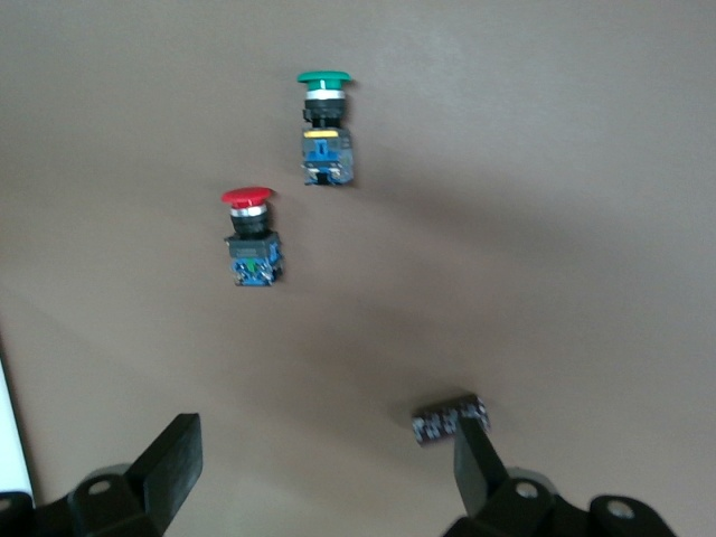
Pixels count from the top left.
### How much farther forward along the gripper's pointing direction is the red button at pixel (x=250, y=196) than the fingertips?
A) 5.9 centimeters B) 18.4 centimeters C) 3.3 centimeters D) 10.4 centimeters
B)

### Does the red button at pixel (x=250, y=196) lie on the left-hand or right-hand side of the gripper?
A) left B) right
A)

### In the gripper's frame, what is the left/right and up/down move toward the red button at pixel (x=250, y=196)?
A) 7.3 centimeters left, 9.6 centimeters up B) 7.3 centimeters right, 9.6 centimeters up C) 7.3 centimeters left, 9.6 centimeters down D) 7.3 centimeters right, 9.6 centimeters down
A)

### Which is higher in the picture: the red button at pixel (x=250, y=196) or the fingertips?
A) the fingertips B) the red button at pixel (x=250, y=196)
B)

